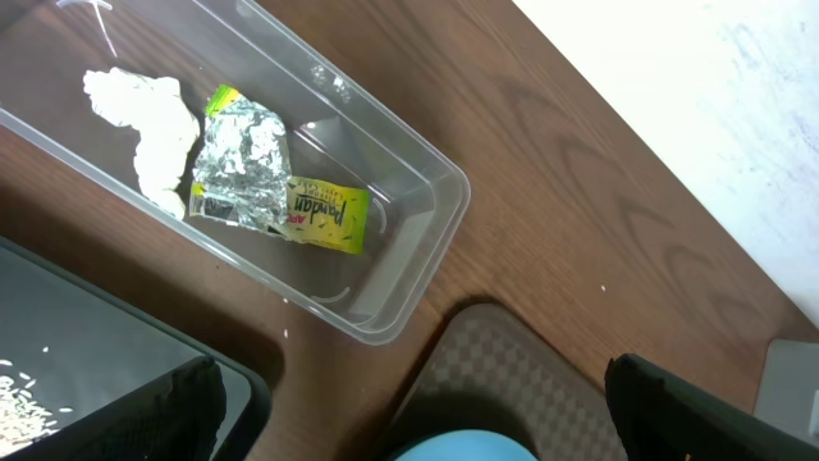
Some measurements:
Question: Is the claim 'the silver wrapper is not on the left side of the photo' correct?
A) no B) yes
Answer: A

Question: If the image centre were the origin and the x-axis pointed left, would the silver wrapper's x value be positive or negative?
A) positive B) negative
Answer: A

